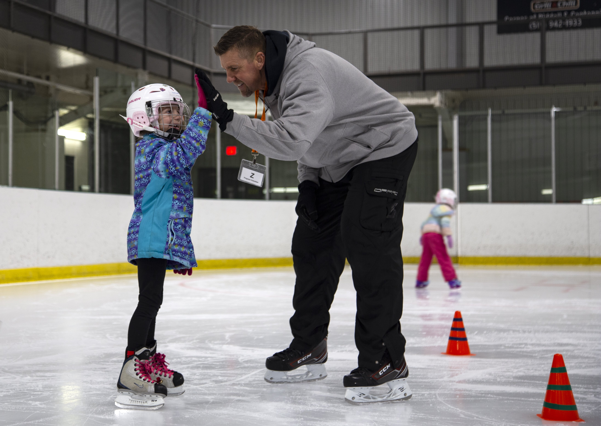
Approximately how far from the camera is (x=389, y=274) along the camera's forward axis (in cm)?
216

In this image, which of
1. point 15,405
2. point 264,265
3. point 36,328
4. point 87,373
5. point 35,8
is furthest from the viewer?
point 264,265

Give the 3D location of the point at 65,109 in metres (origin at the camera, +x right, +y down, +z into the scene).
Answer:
(-3.27, -1.44, 8.11)

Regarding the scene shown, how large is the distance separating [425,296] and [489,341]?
257 centimetres

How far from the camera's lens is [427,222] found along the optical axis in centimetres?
672

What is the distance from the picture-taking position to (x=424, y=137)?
12.6 meters

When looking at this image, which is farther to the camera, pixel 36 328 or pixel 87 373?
pixel 36 328

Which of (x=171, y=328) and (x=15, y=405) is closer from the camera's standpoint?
(x=15, y=405)

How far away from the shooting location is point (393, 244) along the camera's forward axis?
2.21m

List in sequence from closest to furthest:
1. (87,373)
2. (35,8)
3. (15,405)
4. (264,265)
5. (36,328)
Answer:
(15,405) → (87,373) → (36,328) → (35,8) → (264,265)

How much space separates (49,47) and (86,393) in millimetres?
8954

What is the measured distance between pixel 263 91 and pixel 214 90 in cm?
24

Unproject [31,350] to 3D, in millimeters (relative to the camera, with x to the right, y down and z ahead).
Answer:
(-1414, 719, 3068)

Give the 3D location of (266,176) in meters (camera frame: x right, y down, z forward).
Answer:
(-0.67, -0.73, 11.73)

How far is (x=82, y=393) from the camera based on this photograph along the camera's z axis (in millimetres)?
2180

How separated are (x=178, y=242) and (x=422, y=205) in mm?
10200

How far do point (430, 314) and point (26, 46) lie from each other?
8.33 m

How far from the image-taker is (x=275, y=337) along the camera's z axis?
347 cm

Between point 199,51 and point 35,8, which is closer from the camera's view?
point 35,8

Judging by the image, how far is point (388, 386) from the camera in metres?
2.20

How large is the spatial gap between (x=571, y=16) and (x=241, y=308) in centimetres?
1018

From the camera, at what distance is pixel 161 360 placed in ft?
7.24

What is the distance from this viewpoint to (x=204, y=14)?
13.2m
